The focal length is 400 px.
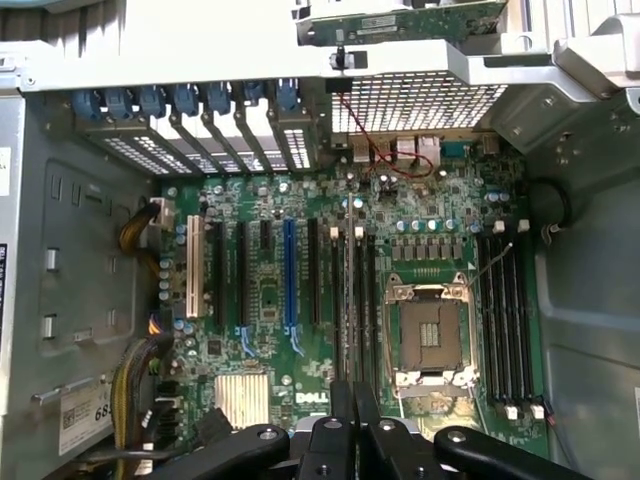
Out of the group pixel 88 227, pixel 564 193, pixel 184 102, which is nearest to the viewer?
pixel 184 102

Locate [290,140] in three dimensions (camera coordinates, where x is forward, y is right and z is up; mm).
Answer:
(272, -20, 72)

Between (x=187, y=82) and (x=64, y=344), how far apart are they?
0.557ft

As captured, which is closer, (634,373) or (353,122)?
(634,373)

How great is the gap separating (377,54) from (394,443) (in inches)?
7.10

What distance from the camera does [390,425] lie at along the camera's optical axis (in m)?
0.099

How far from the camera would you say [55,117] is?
22.9 cm

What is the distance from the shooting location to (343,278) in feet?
1.106

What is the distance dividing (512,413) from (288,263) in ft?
0.700

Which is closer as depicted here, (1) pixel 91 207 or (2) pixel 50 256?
(2) pixel 50 256

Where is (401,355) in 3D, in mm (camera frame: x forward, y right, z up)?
(329, 69, -93)

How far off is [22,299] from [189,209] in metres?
0.165

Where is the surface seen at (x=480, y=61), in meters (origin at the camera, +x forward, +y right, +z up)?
(0.213, 0.088, 0.100)

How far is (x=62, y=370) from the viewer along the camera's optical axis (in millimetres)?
231

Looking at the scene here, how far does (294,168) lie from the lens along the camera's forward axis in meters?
0.341

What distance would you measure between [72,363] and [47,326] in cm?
3.4

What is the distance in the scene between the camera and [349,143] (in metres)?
0.331

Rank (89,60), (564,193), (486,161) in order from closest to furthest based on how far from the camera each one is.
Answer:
(89,60)
(564,193)
(486,161)

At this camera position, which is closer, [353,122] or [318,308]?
[353,122]

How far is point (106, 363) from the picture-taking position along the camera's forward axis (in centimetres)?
27.6

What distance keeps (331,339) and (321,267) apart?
62mm

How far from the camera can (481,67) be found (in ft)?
0.697

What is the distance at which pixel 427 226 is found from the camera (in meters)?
0.339
